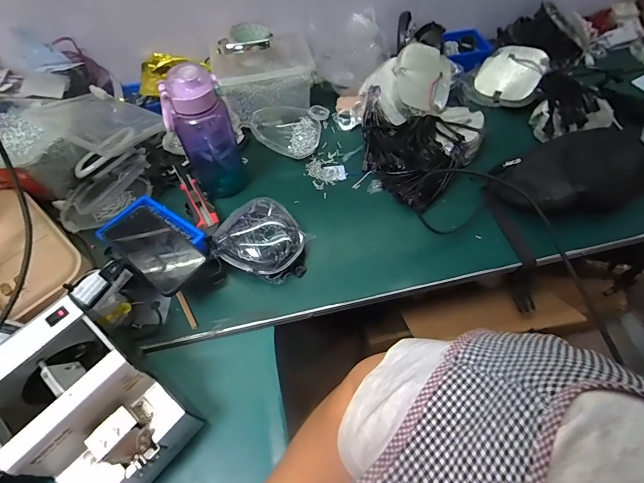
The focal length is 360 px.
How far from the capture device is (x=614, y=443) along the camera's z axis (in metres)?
0.169

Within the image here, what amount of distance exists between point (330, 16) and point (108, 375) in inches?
34.39

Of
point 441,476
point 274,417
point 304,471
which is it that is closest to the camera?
point 441,476

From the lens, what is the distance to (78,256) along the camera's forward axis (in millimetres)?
563

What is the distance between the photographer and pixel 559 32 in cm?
80.6

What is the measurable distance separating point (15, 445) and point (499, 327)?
732 mm

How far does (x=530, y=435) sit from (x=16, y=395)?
0.483m

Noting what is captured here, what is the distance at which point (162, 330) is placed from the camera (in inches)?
20.57

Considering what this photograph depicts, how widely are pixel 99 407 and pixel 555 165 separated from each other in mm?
686

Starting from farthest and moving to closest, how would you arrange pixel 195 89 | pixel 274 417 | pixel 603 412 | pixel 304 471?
1. pixel 195 89
2. pixel 274 417
3. pixel 304 471
4. pixel 603 412

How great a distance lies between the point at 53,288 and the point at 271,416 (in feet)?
1.167

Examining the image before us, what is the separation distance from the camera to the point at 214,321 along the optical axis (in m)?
0.538

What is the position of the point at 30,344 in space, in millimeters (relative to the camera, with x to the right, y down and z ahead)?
(-303, 107, 372)

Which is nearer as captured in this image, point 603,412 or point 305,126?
point 603,412

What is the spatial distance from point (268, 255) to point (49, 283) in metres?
0.309

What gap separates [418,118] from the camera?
716 millimetres

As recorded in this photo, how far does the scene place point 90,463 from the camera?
0.363 meters

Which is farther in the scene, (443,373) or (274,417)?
(274,417)

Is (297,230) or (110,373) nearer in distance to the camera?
(110,373)

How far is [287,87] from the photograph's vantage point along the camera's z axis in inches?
29.15

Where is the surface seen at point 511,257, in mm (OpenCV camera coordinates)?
(308, 26, 589)

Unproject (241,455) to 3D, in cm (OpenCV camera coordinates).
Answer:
(-9.8, 26.0, 43.8)

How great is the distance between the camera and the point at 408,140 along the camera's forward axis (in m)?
0.673
